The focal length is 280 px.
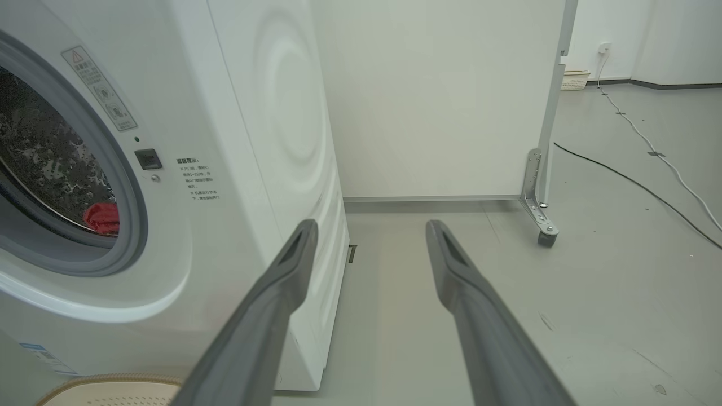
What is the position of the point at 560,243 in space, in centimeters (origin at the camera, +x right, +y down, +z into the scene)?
(55.7, 11.8, 75.2)

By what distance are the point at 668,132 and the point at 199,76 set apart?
2.05 meters

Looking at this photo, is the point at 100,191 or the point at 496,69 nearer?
the point at 100,191

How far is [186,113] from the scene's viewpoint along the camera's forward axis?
22.8 cm

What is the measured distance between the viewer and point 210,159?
0.814 feet

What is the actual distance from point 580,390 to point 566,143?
1290mm

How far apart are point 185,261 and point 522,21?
81.8 centimetres

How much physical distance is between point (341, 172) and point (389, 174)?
15.3 centimetres

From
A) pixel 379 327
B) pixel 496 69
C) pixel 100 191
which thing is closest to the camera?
pixel 100 191

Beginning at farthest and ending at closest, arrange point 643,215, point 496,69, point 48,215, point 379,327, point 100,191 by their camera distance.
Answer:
point 643,215
point 496,69
point 379,327
point 100,191
point 48,215

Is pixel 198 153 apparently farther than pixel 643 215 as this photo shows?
No

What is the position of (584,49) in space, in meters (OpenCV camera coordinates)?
(1.963, -1.326, 2.326)

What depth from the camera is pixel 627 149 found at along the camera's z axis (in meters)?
1.22

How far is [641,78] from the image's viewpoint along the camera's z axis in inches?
89.50

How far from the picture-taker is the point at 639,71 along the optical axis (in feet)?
7.50

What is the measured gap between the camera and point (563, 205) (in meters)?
0.91

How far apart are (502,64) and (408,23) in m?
0.25

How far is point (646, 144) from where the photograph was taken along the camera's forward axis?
125.6 cm

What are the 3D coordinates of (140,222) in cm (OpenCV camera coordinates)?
(-25.3, 2.4, 31.3)

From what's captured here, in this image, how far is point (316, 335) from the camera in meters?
0.47

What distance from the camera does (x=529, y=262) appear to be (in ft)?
2.31

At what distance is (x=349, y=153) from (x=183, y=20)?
0.66 m

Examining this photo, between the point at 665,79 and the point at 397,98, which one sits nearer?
the point at 397,98
